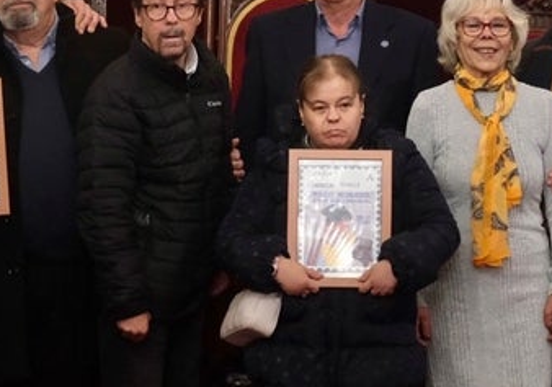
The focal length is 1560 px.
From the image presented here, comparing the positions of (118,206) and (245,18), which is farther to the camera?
(245,18)

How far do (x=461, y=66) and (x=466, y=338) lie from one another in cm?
65

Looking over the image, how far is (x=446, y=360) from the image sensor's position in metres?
3.73

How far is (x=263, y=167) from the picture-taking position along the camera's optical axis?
365 centimetres

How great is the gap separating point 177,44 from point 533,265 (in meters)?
0.99

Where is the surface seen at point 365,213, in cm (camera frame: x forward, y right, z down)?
(355, 20, 4)

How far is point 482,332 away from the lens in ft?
12.2

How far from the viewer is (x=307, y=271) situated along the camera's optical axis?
3.52 metres

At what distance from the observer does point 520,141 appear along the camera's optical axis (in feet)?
12.1

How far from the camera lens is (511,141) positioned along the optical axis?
3.69m

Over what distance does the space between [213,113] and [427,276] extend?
0.68m

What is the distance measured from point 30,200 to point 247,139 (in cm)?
58

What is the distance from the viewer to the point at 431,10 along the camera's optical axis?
6813 millimetres

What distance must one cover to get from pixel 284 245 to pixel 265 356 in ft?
0.85

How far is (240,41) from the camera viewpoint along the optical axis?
20.3 feet

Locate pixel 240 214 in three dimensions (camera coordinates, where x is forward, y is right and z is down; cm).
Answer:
(361, -8, 5)

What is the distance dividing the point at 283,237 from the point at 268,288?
0.12 m

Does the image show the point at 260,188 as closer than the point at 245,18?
Yes

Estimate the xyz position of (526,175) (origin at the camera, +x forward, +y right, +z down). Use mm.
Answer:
(3689, 592, -43)

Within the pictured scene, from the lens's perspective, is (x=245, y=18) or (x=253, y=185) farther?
(x=245, y=18)

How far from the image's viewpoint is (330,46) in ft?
13.4
